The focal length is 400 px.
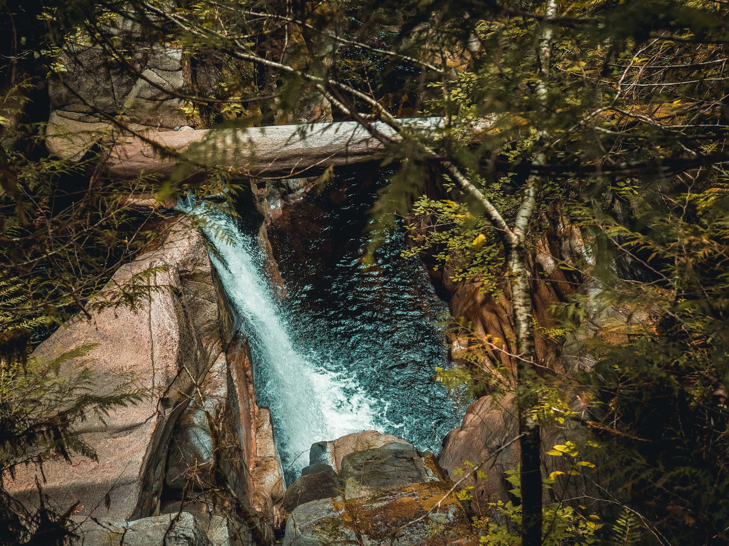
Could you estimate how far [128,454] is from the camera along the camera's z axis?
3.60m

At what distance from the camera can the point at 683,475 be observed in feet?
8.33

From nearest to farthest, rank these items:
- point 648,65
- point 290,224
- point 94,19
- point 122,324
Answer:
point 94,19
point 648,65
point 122,324
point 290,224

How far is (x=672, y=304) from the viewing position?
221 cm

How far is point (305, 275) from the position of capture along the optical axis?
32.4 ft

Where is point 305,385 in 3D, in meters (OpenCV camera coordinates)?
(-1.15, 2.20, 7.75)

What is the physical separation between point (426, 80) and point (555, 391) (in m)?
4.07

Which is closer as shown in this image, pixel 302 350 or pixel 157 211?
pixel 157 211

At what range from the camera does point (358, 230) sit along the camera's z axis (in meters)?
10.8

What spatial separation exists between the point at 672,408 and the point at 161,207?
20.6ft

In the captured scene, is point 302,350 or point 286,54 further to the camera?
point 302,350

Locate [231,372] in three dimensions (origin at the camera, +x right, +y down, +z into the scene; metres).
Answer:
(-1.98, 1.48, 5.92)

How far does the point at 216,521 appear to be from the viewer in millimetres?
3545

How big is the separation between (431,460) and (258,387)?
347 cm

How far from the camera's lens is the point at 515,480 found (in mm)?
3467

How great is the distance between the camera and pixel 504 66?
1906 millimetres

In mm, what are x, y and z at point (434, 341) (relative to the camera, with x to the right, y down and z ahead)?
(1471, 1447, 8312)

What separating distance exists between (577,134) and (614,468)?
105 inches

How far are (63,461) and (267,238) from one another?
742 cm

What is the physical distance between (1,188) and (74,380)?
3.12m

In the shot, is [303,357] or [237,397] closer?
[237,397]

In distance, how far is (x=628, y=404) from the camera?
8.98 feet

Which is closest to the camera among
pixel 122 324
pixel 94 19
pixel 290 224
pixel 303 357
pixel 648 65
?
pixel 94 19
